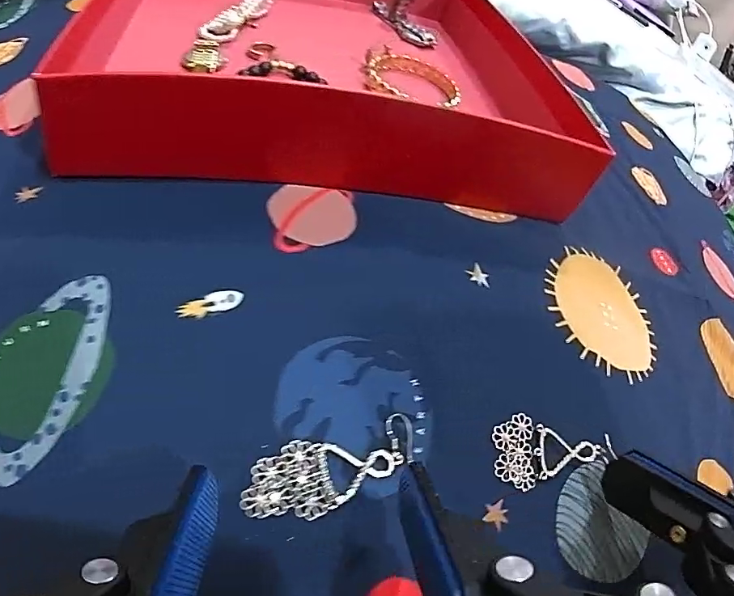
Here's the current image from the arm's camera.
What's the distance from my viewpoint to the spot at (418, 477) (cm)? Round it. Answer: 11
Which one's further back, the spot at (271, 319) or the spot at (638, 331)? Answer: spot at (638, 331)
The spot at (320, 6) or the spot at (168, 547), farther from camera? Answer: spot at (320, 6)
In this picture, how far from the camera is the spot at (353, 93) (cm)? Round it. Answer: 16
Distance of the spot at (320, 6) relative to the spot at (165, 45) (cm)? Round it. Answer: 14
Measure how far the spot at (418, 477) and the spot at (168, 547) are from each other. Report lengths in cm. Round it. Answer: 6
